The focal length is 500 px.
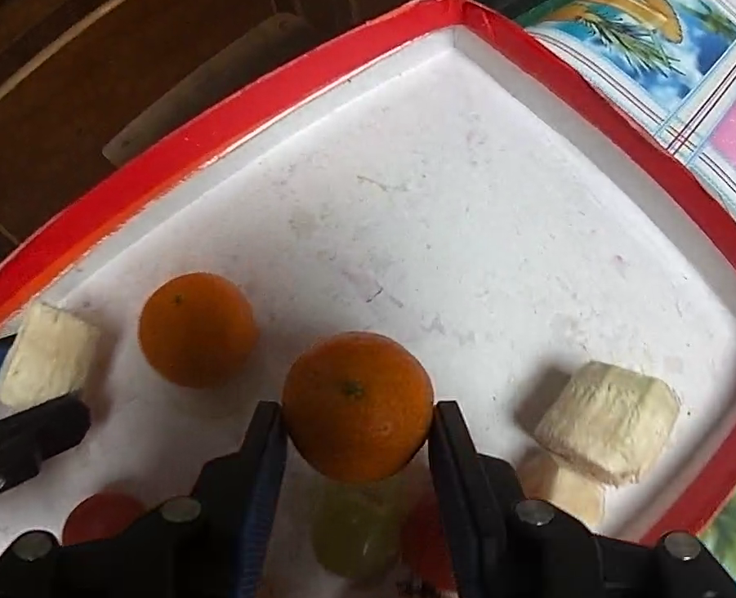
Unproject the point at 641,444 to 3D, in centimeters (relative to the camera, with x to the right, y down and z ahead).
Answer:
(7.1, 3.8, 11.3)

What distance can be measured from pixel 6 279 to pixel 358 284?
0.427ft

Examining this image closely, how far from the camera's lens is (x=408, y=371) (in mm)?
112

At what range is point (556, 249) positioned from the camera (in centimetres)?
16.6

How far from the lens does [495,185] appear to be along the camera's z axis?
0.176 m

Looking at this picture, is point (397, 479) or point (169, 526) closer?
point (169, 526)

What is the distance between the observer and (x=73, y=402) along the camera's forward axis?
12.8cm

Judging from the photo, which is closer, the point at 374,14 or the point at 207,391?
the point at 207,391

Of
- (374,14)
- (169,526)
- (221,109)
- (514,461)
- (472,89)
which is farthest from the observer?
(374,14)

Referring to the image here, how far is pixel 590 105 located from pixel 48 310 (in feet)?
0.647

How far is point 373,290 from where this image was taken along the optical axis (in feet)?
0.540

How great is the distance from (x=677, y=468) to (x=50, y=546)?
17.0 centimetres

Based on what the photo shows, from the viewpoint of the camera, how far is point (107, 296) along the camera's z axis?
17.1 cm

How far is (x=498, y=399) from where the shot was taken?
0.149 meters

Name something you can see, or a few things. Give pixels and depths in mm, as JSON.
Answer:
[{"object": "green fruit", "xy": [356, 530], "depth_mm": 121}, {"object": "chunk", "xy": [50, 363], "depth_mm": 129}]

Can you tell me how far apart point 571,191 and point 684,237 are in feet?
0.154

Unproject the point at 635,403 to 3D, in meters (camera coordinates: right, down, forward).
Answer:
(0.069, 0.027, 0.115)

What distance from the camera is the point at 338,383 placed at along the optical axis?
4.24 inches
